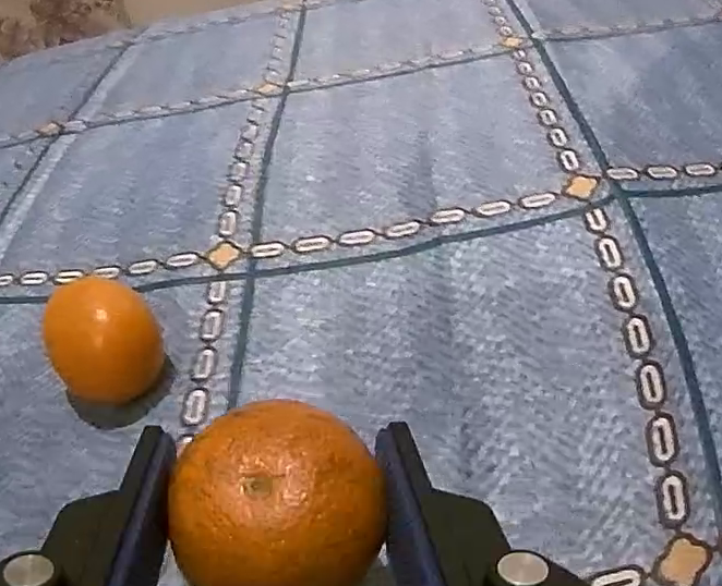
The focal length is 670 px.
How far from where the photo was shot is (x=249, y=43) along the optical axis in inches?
15.03

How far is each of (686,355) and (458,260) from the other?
7.8cm

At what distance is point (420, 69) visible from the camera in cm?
31.0

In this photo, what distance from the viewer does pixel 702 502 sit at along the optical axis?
13.6cm

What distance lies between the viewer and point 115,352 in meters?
0.177

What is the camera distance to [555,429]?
162 mm

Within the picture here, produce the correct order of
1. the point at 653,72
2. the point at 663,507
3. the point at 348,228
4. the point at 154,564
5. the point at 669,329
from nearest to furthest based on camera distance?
1. the point at 154,564
2. the point at 663,507
3. the point at 669,329
4. the point at 348,228
5. the point at 653,72

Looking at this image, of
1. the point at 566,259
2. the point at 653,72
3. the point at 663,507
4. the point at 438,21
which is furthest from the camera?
the point at 438,21

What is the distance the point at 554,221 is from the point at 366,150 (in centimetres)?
8.7

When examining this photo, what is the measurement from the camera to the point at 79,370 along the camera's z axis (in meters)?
0.177

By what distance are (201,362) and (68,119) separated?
0.713ft

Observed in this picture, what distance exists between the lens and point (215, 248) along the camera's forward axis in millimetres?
237

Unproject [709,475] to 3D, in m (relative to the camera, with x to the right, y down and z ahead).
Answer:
(0.083, 0.043, 0.140)

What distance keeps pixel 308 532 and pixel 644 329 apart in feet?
0.392

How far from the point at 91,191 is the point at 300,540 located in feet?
0.760

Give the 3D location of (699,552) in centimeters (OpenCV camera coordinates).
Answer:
(7.7, 5.7, 12.8)

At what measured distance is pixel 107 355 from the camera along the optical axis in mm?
176

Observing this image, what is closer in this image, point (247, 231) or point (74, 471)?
point (74, 471)

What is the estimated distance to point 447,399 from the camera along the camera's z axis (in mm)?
175

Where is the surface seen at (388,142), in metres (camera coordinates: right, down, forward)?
(0.012, -0.061, 0.266)

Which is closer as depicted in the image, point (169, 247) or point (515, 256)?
point (515, 256)

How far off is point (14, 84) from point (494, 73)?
0.327 metres

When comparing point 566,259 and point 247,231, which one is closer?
point 566,259
